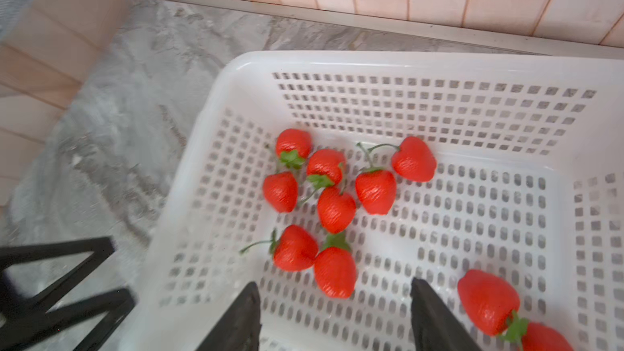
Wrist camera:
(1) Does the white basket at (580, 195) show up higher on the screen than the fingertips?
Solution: yes
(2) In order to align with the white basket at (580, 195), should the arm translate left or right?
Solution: right
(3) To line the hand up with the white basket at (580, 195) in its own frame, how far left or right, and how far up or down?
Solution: right 20.5 cm / down 5.2 cm
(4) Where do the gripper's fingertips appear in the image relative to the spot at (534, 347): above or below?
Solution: above
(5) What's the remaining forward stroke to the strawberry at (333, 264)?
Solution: 10.6 cm
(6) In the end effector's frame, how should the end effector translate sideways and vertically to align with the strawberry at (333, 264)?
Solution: left 0.6 cm / down 10.8 cm
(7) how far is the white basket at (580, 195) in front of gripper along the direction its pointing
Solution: 12.6 cm
